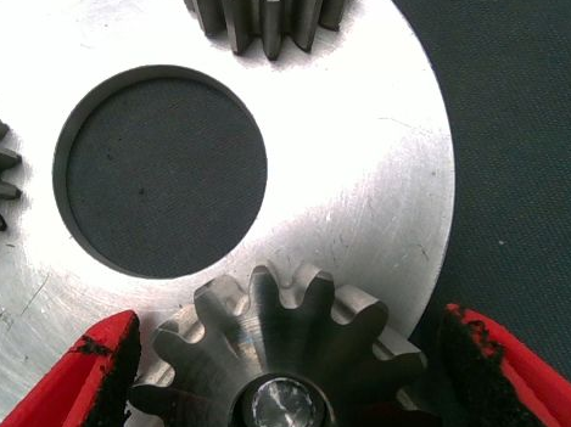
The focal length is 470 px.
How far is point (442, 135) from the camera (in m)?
0.107
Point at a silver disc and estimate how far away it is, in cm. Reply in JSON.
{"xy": [77, 6], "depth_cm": 11.1}
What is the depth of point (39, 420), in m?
0.067
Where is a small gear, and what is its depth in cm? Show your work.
Position in the image: (276, 392)
Opposite edges: (141, 381), (409, 381)
Size in pixels = 409 − 141 = 268 px
Physical size ≈ 4.6 cm
Distance = focal length × physical size / size in pixels = 470 × 4.6 / 268 = 8.1 cm
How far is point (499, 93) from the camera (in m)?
0.114
